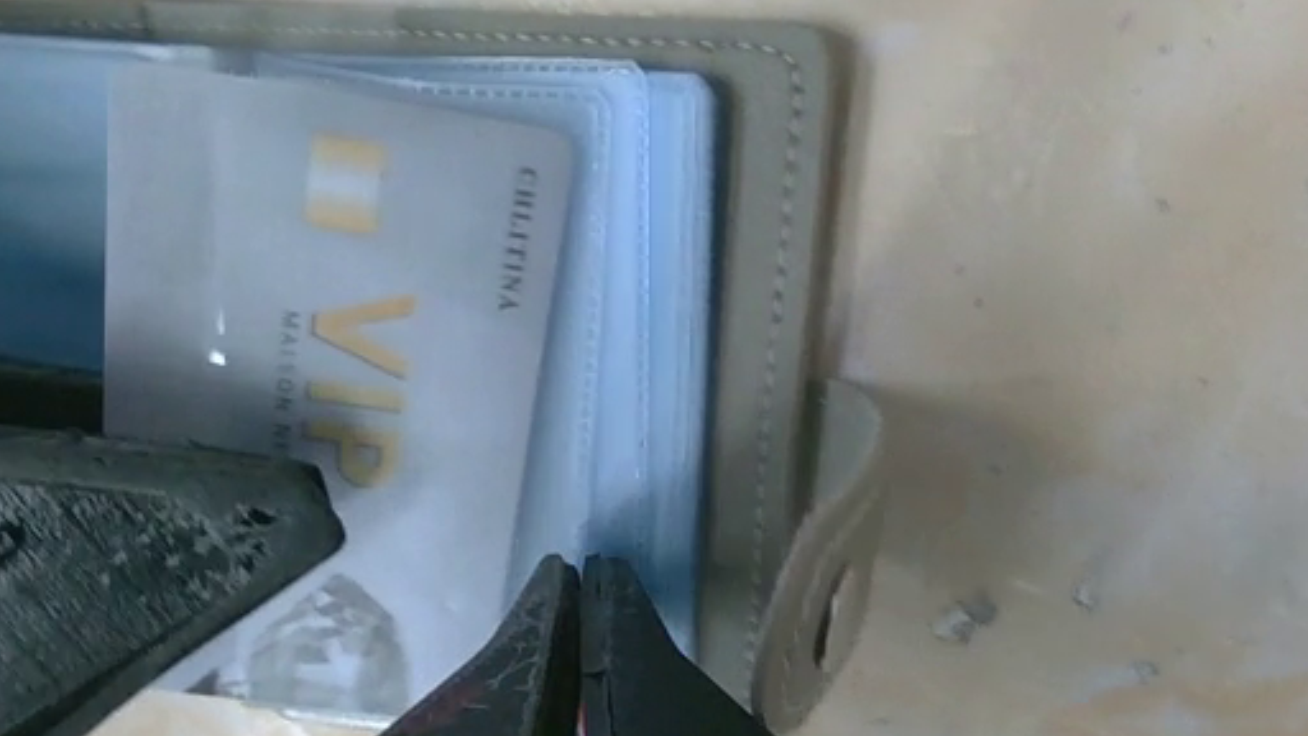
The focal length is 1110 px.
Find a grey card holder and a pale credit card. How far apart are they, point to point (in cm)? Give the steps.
Grey card holder: pixel (795, 428), depth ≈ 13.8 cm
Pale credit card: pixel (335, 218), depth ≈ 13.4 cm
Gap in the image plane ≈ 6.2 cm
Depth gap = 13.8 - 13.4 = 0.4 cm
Total distance = √(gap in the image plane² + depth gap²) = √(6.2² + 0.4²) = 6.2 cm
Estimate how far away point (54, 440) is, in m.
0.125
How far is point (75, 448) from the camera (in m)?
0.124
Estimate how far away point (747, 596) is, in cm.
14.4
